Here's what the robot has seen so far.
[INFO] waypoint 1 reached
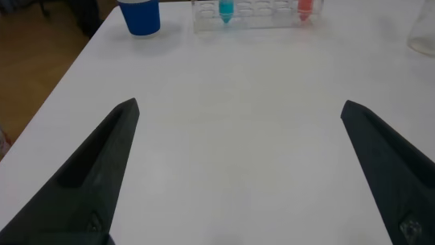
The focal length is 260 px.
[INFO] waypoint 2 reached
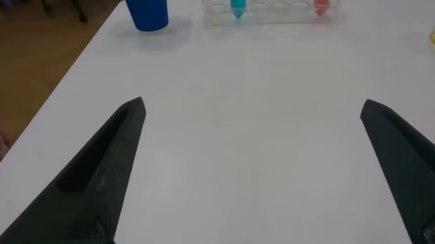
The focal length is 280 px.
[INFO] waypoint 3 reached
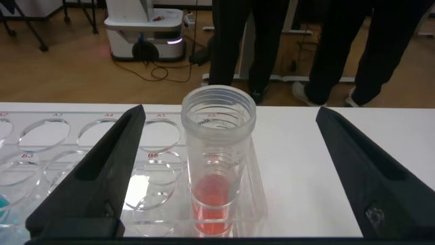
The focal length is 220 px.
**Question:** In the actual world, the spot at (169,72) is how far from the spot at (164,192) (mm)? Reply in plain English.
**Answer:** That's roughly 1571 mm.

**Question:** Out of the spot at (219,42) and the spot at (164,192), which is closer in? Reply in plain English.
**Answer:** The spot at (164,192) is closest.

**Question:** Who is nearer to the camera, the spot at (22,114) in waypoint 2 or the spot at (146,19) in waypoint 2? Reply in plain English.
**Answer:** The spot at (146,19) in waypoint 2, I think.

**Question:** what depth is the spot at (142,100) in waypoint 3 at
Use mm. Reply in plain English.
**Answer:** Its depth is about 1409 mm.

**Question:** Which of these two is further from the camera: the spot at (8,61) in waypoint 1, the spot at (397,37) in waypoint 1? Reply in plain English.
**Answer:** The spot at (8,61) in waypoint 1 is further away.

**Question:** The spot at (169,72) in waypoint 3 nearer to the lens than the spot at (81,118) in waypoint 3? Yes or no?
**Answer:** no

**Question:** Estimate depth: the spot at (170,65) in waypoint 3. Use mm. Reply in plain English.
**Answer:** Depth: 1758 mm.

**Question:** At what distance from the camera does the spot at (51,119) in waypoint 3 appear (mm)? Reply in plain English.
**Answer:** The camera is 164 mm from the spot at (51,119) in waypoint 3.

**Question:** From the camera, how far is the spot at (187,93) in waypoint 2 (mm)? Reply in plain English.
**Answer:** Around 362 mm.

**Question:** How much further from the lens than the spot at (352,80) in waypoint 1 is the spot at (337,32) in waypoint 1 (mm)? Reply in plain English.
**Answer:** By about 108 mm.

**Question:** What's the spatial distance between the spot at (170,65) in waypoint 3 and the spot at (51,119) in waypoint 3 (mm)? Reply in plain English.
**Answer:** About 1673 mm.

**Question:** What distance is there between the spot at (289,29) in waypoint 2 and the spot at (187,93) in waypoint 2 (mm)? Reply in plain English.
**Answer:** Around 239 mm, point to point.

